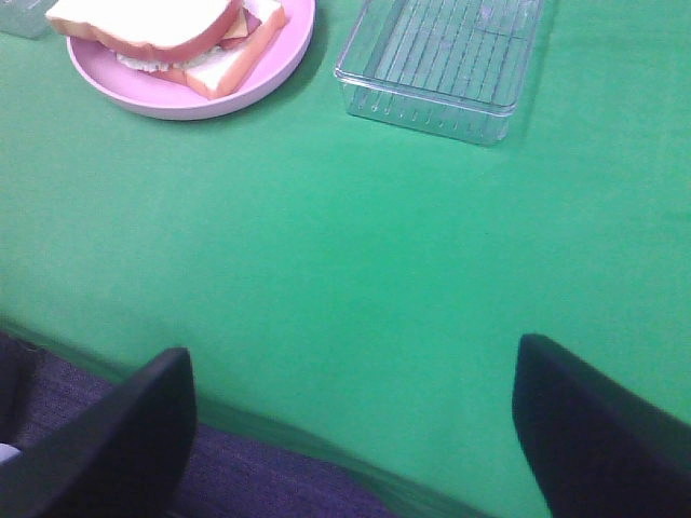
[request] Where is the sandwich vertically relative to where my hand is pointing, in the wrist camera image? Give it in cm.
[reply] up by 6.3
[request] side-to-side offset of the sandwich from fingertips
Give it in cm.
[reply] left by 10.3
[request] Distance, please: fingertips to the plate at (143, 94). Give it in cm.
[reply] 38.7
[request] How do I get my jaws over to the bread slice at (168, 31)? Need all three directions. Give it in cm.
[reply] left by 12.8, up by 7.2, forward by 34.7
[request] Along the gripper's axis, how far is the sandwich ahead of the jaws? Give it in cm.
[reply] 34.6
